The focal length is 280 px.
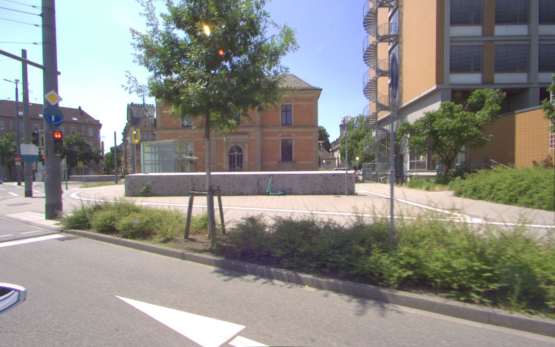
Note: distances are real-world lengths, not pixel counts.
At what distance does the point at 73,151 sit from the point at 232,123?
80.0 meters

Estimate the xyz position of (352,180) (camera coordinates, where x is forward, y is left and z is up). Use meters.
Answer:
(15.87, -4.17, -0.11)

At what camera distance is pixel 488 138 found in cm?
1786

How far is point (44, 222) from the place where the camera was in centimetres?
977

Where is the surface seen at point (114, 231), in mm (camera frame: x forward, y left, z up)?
(7662, 4406, -1357)

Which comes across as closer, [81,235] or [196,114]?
[196,114]

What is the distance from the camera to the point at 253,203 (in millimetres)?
13059

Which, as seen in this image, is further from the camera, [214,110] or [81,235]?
[81,235]

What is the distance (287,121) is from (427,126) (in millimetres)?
17394

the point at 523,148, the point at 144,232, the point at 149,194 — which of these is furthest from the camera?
the point at 523,148

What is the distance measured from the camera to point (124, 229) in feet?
23.0

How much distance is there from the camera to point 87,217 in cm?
840

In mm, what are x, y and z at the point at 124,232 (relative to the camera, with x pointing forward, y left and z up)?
(6983, 3767, -1281)

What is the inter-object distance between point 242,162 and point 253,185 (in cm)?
2390

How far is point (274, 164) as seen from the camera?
114 ft

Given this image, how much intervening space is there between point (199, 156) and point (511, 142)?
30194mm

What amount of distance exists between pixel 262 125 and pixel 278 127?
1.94m

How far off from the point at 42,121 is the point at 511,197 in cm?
9623

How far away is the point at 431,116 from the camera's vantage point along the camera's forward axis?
2051 cm

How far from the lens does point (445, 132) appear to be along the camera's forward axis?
18856 mm

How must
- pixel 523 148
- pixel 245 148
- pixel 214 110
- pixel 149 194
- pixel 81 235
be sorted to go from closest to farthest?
pixel 214 110 < pixel 81 235 < pixel 149 194 < pixel 523 148 < pixel 245 148

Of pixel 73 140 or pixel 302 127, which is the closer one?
pixel 302 127

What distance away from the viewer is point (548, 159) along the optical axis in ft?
57.7
